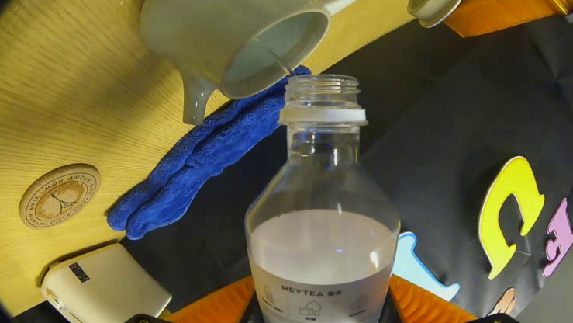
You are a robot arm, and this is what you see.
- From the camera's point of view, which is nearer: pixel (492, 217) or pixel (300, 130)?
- Pretty sure it's pixel (300, 130).
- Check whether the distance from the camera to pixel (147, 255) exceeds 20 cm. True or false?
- True.
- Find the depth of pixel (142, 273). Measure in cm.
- Approximately 33.2 cm.
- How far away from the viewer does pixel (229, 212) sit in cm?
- Its depth is about 41.2 cm.
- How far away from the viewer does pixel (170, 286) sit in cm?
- 40.7 cm, roughly.
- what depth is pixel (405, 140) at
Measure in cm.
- That's 41.1 cm.
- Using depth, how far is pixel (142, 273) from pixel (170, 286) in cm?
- My estimate is 10.5 cm.
